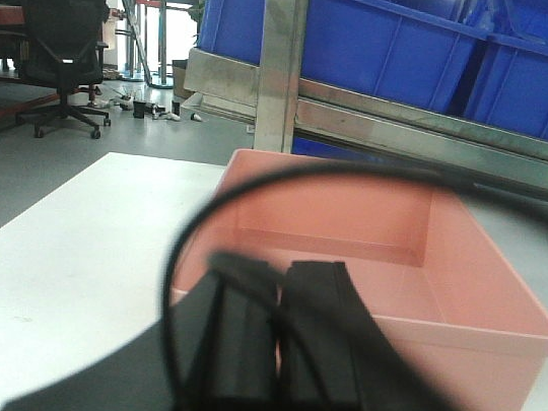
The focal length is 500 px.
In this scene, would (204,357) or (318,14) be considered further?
(318,14)

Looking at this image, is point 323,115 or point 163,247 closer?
point 163,247

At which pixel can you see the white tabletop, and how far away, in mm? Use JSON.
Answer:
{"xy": [69, 241], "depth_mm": 537}

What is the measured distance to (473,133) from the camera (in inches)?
32.63

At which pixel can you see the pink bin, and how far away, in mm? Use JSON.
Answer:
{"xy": [443, 367], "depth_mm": 308}

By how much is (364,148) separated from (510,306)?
527mm

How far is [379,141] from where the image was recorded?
0.829 m

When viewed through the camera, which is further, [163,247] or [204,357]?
[163,247]

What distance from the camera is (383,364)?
76 millimetres

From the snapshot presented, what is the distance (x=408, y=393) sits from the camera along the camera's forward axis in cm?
7.0

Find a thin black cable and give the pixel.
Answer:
(173, 261)

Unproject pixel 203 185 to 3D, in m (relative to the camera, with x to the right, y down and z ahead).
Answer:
(-0.105, -0.030, 0.745)

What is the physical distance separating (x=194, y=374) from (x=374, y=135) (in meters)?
0.787

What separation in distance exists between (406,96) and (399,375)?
0.818 meters

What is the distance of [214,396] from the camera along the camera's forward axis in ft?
0.237

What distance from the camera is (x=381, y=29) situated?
801mm

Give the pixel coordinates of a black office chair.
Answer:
(58, 36)

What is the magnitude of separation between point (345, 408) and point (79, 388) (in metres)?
0.035

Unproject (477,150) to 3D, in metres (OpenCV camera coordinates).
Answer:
(0.332, -0.090, 0.822)

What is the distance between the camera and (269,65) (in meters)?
0.754

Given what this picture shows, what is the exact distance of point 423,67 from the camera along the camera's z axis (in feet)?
2.697
